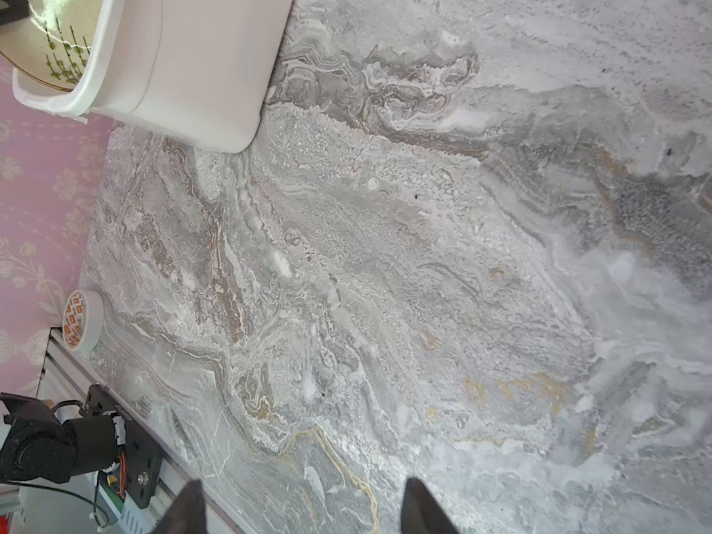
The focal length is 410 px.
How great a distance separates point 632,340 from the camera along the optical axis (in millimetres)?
250

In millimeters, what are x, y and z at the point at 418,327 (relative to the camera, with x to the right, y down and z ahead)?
(44, 41, 316)

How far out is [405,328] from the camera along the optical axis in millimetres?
321

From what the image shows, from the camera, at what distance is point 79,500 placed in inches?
21.89

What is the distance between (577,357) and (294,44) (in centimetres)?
36.4

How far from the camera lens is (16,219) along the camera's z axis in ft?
2.023

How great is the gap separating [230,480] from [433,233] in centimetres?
29.7

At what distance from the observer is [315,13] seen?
414 mm

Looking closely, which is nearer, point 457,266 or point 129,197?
point 457,266

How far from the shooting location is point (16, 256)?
62.7cm

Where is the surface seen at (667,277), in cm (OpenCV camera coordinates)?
(16.2, 0.5, 24.6)

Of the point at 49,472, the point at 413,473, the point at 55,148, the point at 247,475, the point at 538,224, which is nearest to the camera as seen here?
the point at 538,224

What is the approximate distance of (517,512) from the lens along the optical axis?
0.268 m

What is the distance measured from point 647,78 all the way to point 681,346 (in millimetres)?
140

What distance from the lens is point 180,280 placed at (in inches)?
19.07

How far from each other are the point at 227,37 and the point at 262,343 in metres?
0.271

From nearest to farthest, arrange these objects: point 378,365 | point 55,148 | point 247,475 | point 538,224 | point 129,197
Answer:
point 538,224 → point 378,365 → point 247,475 → point 129,197 → point 55,148

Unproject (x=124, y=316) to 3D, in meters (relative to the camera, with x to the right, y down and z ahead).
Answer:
(-0.333, 0.066, 0.552)

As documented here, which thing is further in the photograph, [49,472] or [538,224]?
[49,472]

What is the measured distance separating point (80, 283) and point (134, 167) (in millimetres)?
219

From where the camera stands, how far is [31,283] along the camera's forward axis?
65.3cm

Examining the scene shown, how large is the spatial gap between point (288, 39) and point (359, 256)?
242 mm

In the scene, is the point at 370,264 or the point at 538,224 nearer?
the point at 538,224
